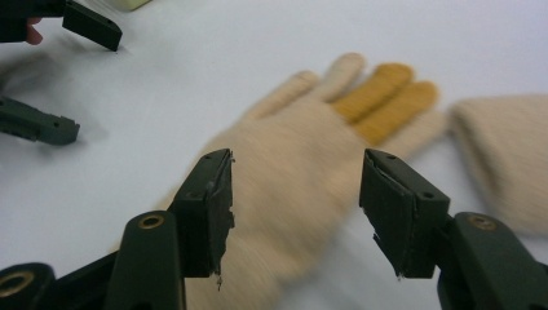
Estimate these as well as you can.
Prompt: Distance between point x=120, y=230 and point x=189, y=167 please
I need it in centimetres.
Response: about 5.0 cm

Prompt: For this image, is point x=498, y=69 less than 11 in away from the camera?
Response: yes

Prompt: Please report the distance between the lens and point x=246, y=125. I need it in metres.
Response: about 0.152 m

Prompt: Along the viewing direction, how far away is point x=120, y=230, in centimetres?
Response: about 15.4 cm

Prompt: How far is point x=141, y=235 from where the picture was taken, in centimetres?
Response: about 6.1 cm

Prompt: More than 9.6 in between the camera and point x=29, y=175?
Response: no

